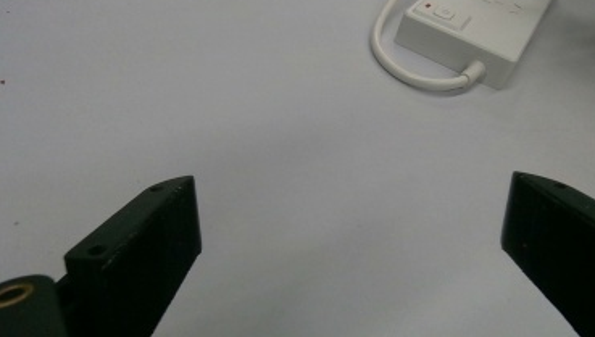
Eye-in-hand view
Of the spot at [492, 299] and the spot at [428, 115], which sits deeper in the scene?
the spot at [428, 115]
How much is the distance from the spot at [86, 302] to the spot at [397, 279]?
12.1 centimetres
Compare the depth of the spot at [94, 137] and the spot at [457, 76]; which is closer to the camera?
the spot at [94, 137]
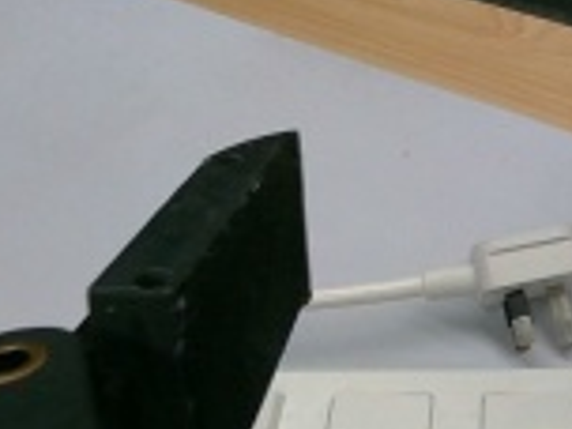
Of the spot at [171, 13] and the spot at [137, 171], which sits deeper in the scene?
the spot at [171, 13]
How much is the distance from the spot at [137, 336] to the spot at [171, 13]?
41.2 centimetres
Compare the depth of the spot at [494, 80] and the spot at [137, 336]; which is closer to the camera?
the spot at [137, 336]
